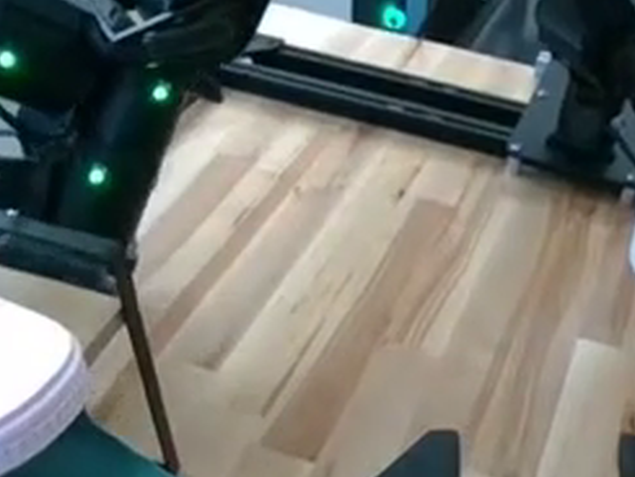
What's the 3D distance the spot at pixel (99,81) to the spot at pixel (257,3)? 101 millimetres
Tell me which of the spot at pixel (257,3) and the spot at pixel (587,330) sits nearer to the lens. the spot at pixel (257,3)
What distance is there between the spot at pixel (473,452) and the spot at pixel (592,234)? 261 millimetres
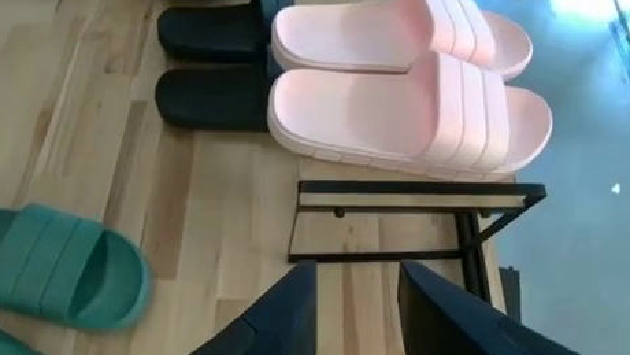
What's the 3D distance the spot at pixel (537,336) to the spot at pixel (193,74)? 557 millimetres
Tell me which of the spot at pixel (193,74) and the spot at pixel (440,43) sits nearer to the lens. the spot at pixel (440,43)
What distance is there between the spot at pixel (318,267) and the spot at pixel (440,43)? 259 millimetres
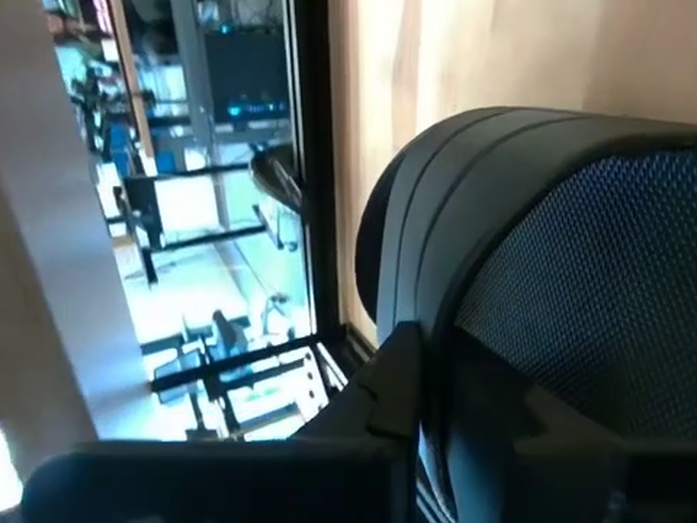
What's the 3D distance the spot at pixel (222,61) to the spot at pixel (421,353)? 2833 millimetres
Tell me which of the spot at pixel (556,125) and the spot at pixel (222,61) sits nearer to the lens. the spot at pixel (556,125)
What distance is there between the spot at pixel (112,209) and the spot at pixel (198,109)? 849 millimetres
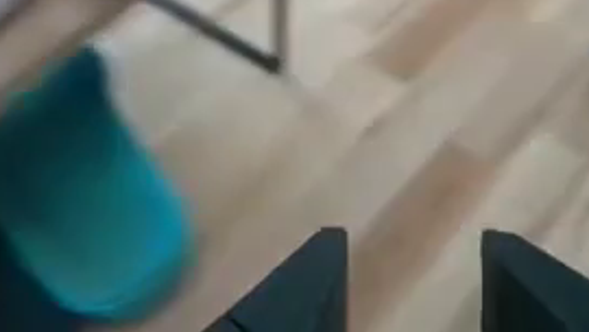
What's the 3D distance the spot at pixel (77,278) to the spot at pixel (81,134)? 94 millimetres
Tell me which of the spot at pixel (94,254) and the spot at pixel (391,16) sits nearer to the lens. the spot at pixel (94,254)
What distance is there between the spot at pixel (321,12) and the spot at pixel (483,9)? 123 millimetres
